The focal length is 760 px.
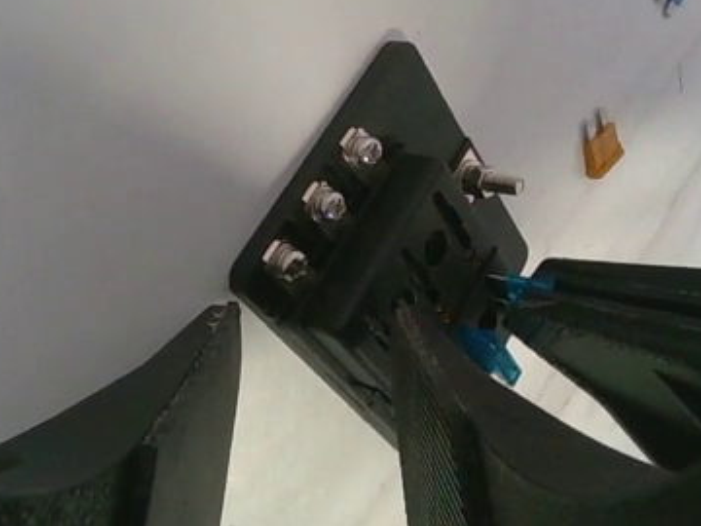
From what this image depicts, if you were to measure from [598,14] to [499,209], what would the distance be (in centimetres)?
8.1

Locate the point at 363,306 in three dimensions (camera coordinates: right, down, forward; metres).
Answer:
(0.002, 0.009, 0.155)

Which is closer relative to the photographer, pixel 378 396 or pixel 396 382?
pixel 396 382

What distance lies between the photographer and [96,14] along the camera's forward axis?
0.121m

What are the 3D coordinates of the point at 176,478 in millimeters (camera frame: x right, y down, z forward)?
(-21, 26, 91)

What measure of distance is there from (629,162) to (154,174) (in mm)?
198

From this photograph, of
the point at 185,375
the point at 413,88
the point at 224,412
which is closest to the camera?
the point at 185,375

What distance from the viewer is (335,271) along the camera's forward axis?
6.20 inches

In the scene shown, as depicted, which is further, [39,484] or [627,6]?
[627,6]

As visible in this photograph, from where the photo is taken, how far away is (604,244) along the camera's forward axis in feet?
0.895

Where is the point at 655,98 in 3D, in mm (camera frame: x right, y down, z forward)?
(113, -61, 284)

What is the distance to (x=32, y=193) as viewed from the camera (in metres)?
0.119

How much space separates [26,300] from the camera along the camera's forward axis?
122 millimetres

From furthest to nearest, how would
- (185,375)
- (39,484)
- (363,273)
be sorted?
(363,273)
(185,375)
(39,484)

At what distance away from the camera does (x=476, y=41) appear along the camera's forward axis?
0.198 m

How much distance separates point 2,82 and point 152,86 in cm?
2.7

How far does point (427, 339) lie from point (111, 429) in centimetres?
5.4

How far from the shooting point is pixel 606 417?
0.301 meters

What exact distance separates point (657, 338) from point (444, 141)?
0.223ft

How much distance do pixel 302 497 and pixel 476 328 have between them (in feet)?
0.185

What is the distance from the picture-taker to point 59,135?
12.1cm

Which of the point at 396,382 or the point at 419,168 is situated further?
the point at 419,168

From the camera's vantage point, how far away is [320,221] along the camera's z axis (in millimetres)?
158
